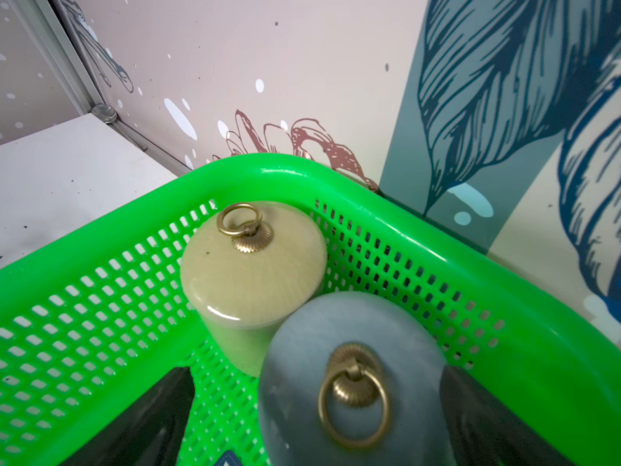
If you swept your gaze across the photo from one side edge to the other, which edge, left or right, should you start from to reach the green basket seen at (65, 334) as late as possible?
right
Suppose two copies of the green basket seen at (65, 334) slid sideways at the same speed in opposite directions. Which way, left or right, is the one that exits the photo first going?
left
